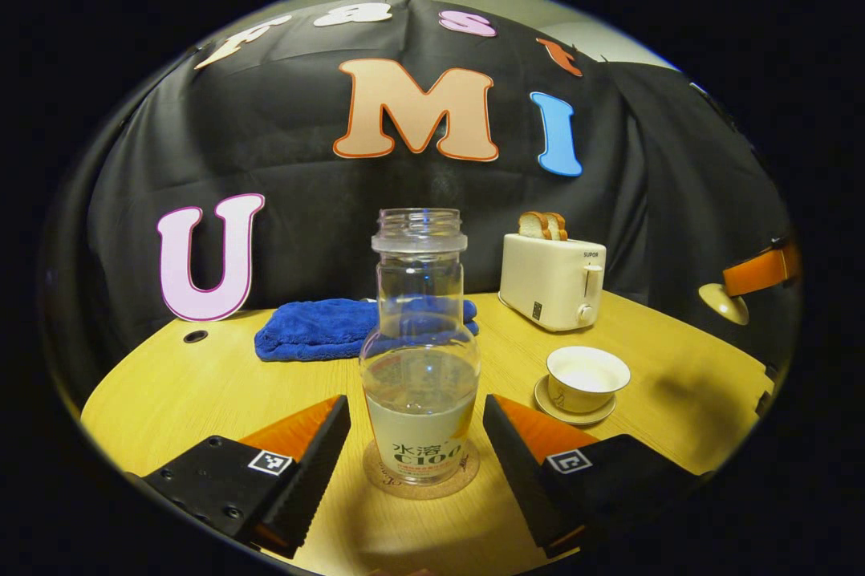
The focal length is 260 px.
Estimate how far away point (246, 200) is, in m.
0.398
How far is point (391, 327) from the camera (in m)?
0.103
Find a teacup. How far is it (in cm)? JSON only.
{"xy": [590, 374], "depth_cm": 20.7}
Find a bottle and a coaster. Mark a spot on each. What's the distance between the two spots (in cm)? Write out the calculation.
Bottle: pixel (419, 351), depth ≈ 10.0 cm
Coaster: pixel (379, 476), depth ≈ 13.9 cm
Offset across the image ≈ 12.6 cm
Depth offset = 13.9 − 10.0 = 3.9 cm
Distance = √(offset across the image² + depth offset²) = √(12.6² + 3.9²) = 13.2 cm
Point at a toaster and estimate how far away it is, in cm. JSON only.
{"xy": [550, 283], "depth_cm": 37.4}
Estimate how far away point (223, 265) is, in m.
0.427
